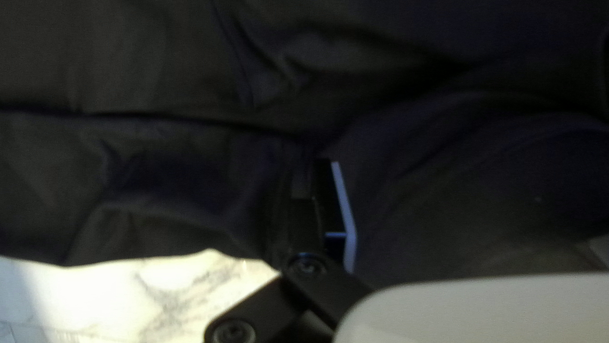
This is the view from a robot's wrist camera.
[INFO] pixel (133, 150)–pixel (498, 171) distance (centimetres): 18.7
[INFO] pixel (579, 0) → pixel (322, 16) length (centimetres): 8.2
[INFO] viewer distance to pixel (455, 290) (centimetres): 7.7
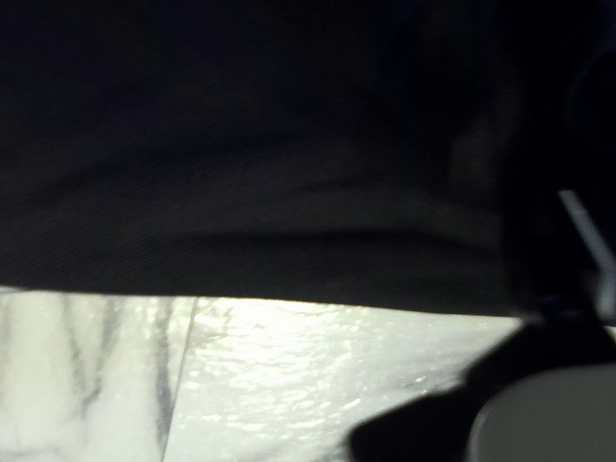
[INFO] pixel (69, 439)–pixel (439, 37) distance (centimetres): 14.8
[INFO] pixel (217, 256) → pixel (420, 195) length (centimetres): 5.5
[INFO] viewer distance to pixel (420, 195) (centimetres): 16.2
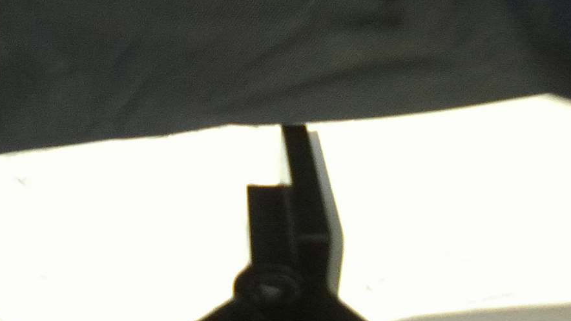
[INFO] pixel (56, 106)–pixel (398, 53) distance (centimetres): 13.3
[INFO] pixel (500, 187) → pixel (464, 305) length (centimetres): 9.5
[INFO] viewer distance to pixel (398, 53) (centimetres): 23.5
